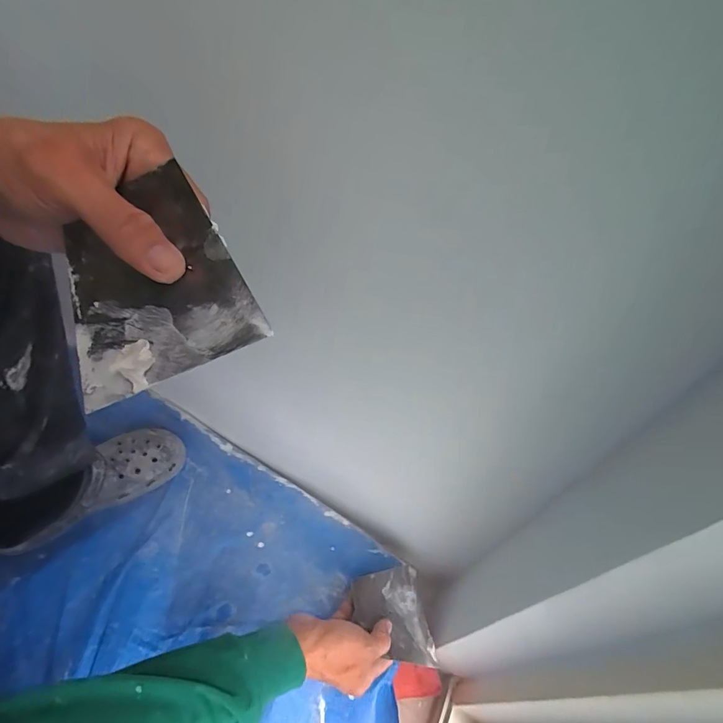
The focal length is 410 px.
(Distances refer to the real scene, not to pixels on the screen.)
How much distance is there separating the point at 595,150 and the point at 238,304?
0.706 ft

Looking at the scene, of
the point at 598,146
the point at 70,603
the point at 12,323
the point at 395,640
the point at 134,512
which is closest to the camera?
the point at 598,146

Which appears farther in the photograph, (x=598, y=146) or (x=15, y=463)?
(x=15, y=463)

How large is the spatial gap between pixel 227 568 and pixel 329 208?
1.596ft

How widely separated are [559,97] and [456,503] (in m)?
0.46

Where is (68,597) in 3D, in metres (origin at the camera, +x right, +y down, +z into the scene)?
(-0.367, 0.295, 0.510)

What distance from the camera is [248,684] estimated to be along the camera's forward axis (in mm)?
335

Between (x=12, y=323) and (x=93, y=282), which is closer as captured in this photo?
(x=93, y=282)

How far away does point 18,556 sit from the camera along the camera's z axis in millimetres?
538

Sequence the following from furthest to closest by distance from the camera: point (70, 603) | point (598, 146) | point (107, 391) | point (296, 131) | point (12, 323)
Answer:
point (70, 603) > point (12, 323) > point (296, 131) > point (598, 146) > point (107, 391)

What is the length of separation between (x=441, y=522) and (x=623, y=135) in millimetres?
464

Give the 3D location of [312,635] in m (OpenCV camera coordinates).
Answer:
(-0.046, 0.258, 0.384)

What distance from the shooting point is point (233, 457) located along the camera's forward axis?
649mm

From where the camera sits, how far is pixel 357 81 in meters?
0.19

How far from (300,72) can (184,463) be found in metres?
0.59

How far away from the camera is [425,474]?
0.54 metres

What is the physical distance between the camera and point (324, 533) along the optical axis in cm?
57.4

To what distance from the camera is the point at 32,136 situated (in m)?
0.17

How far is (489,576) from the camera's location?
1.375ft

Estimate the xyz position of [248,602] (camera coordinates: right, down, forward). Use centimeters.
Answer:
(-14.4, 30.9, 52.1)

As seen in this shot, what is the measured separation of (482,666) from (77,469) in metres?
0.53

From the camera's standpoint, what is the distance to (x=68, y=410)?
51.2 cm

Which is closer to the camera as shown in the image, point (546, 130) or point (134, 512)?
point (546, 130)
